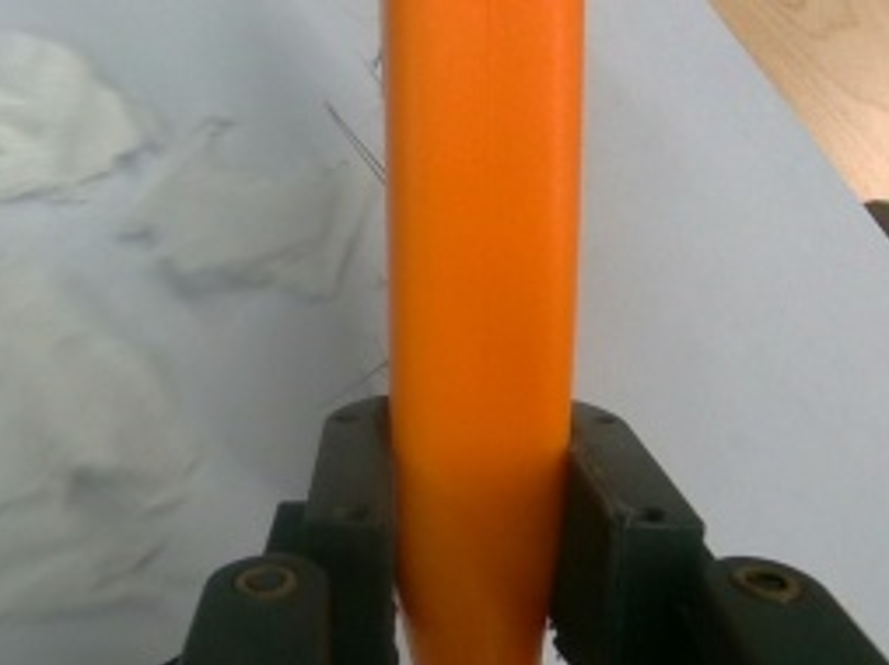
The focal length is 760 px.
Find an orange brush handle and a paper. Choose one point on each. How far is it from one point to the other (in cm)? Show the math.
Orange brush handle: at (481, 54), depth ≈ 8.0 cm
Paper: at (19, 127), depth ≈ 16.7 cm
Offset across the image ≈ 9.6 cm
Depth offset = 16.7 − 8.0 = 8.7 cm
Total distance = √(offset across the image² + depth offset²) = √(9.6² + 8.7²) = 13.0 cm
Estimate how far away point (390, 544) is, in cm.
7.8
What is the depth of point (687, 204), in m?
0.212
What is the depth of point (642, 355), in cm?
20.1
